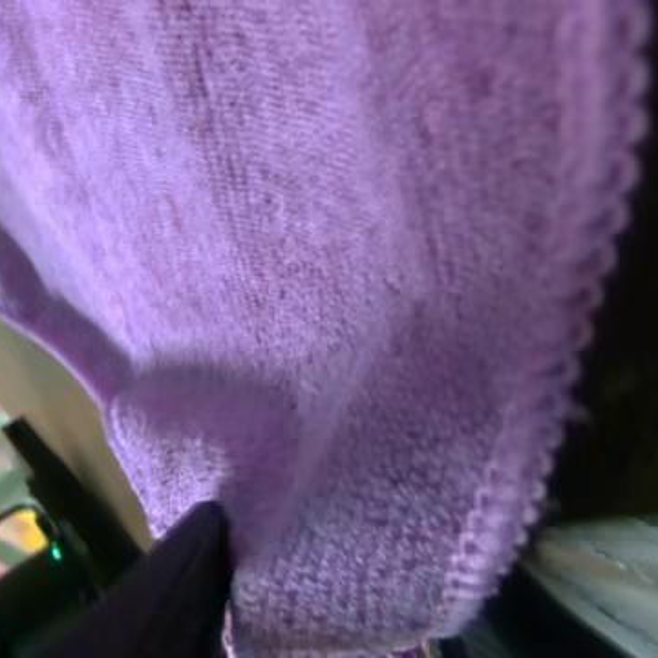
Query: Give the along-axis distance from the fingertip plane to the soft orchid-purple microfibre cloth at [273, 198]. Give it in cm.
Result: 1.1
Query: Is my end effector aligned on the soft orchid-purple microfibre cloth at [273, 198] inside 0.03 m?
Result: No
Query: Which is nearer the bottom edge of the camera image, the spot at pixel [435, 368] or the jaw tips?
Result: The jaw tips
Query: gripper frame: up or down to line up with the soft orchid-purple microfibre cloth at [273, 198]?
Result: up
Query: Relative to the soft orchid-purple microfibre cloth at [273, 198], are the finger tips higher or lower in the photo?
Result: Lower
